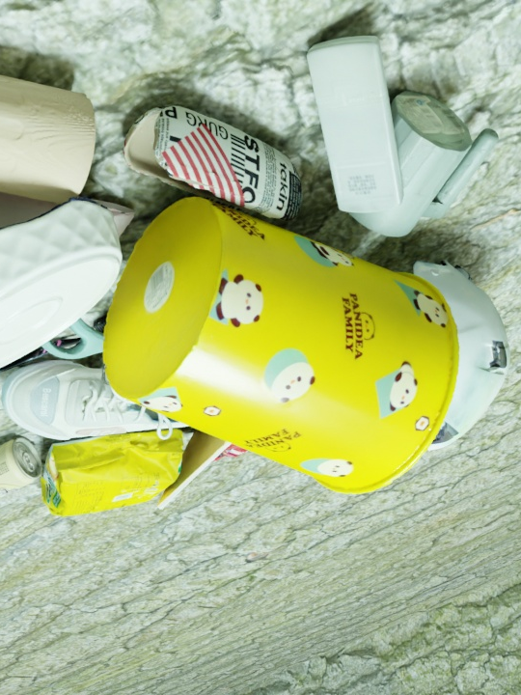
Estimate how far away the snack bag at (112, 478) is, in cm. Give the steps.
Edges: (40, 481), (182, 459)
Actual size across the view ≈ 18.0 cm
Size in the image = sqrt((182 - 40)^2 + (481 - 459)^2) = 144 px
Focal length ≈ 890 px
Depth = focal length * actual size / size in the image = 890 * 18.0 / 144 = 111.2 cm
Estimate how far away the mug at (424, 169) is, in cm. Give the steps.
Edges: (443, 103), (372, 231)
Actual size across the view ≈ 13.4 cm
Size in the image = sqrt((443 - 372)^2 + (231 - 103)^2) = 146 px
Depth = focal length * actual size / size in the image = 890 * 13.4 / 146 = 81.7 cm
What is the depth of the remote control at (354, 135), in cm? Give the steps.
Edges: (341, 37), (374, 213)
Actual size across the view ≈ 14.8 cm
Size in the image = sqrt((374 - 341)^2 + (213 - 37)^2) = 179 px
Depth = focal length * actual size / size in the image = 890 * 14.8 / 179 = 73.6 cm
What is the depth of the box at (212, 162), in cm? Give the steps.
Edges: (131, 128), (301, 194)
Actual size across the view ≈ 15.4 cm
Size in the image = sqrt((301 - 131)^2 + (194 - 128)^2) = 182 px
Depth = focal length * actual size / size in the image = 890 * 15.4 / 182 = 75.3 cm
